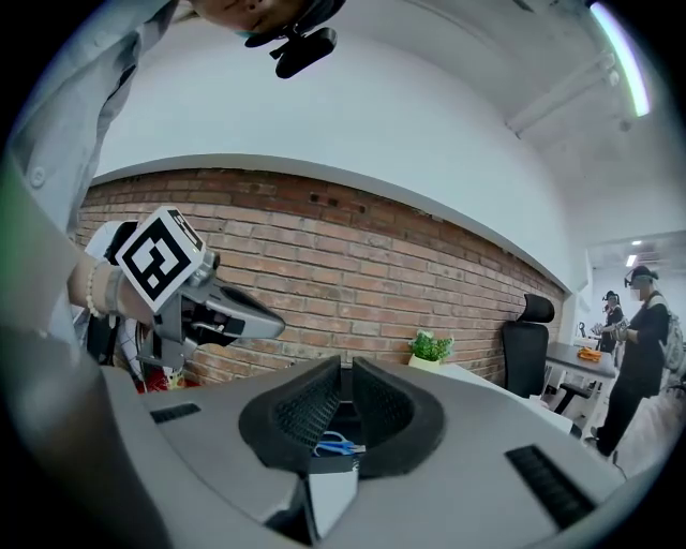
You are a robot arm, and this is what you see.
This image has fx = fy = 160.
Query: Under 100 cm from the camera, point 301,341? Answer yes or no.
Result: Yes
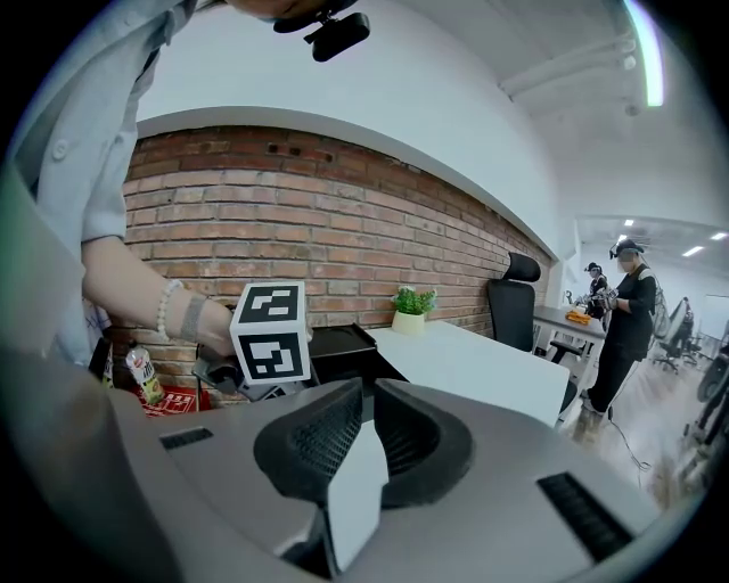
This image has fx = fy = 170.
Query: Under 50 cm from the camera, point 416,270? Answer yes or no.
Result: No
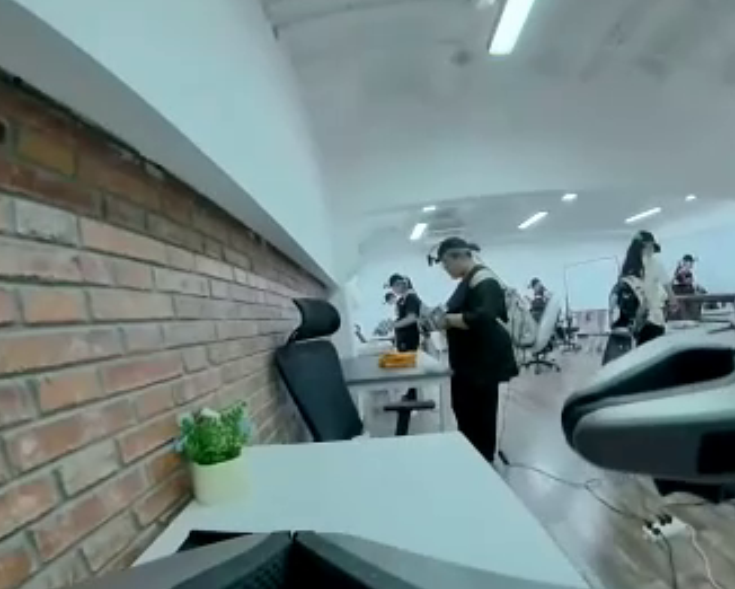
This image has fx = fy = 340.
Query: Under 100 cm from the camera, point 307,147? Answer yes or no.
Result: No
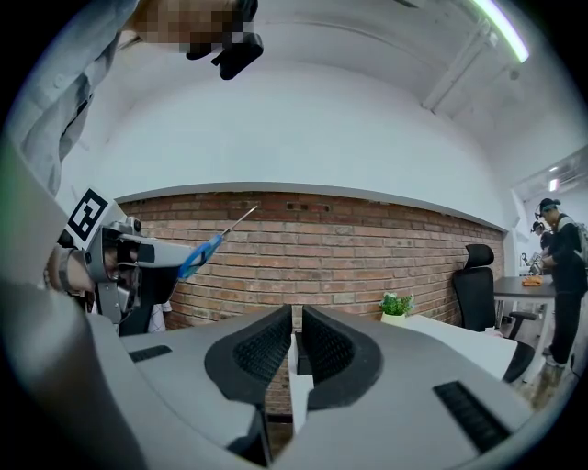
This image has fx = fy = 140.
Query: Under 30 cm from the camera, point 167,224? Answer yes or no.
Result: No
